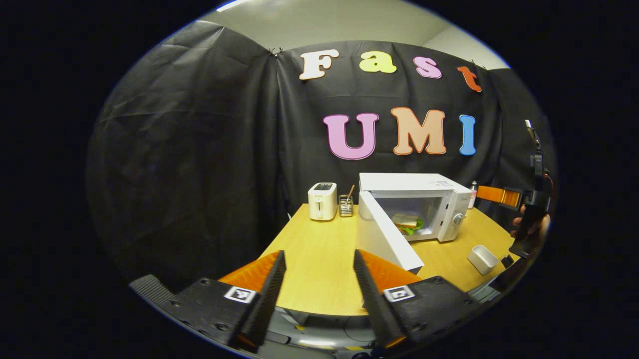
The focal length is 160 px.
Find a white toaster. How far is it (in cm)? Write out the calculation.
Pixel: (322, 192)
Opposite edges: (308, 202), (336, 201)
Span in the image = √((336 − 308)² + (202 − 201)²) = 28 px
Real span ≈ 13.1 cm
Depth = focal length × real span ÷ span in the image = 160 × 13.1 ÷ 28 = 74.9 cm
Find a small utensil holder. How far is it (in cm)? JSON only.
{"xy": [345, 200], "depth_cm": 82.5}
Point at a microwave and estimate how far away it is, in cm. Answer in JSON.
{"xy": [427, 196], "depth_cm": 43.0}
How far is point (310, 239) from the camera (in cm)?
59.8
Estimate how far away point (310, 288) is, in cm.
34.4
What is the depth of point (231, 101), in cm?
53.4
